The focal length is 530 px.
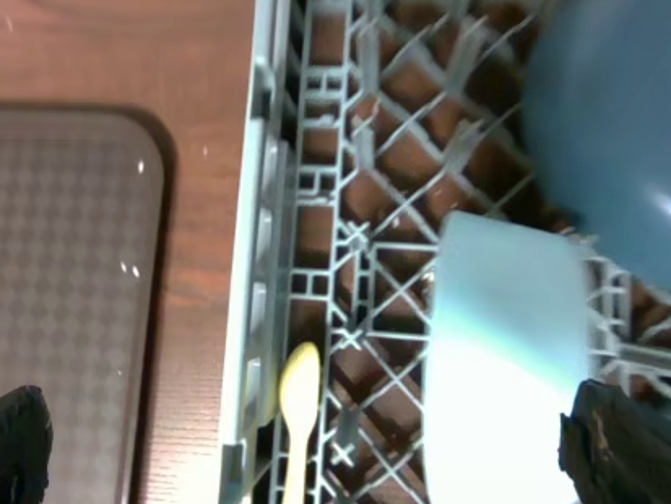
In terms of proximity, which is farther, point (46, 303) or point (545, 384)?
point (46, 303)

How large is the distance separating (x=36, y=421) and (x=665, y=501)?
9.8 centimetres

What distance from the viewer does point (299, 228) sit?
1.152ft

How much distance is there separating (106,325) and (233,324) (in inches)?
6.08

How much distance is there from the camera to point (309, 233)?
35.1 centimetres

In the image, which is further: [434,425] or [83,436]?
[83,436]

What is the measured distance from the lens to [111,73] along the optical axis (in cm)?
37.6

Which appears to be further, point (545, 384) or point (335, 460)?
point (335, 460)

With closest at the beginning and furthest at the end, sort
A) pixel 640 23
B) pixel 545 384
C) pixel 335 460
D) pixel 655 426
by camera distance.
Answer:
1. pixel 655 426
2. pixel 545 384
3. pixel 640 23
4. pixel 335 460

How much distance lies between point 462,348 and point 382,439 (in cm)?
18.6

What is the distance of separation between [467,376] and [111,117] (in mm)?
315

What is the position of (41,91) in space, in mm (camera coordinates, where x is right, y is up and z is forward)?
(-223, 121, 379)

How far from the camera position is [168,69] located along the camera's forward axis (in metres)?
0.373

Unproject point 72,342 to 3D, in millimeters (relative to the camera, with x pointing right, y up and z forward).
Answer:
(-185, -63, 359)

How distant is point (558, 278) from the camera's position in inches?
7.40

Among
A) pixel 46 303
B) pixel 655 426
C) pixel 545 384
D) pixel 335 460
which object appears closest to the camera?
pixel 655 426

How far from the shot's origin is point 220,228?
36.0 cm

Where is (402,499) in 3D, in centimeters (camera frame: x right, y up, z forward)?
(4.1, -15.5, 33.7)

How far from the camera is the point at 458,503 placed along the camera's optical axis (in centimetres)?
18.6

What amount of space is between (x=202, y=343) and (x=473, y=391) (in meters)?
0.226

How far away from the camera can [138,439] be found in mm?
351

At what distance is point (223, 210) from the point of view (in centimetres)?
36.1

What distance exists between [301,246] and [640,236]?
0.191 m
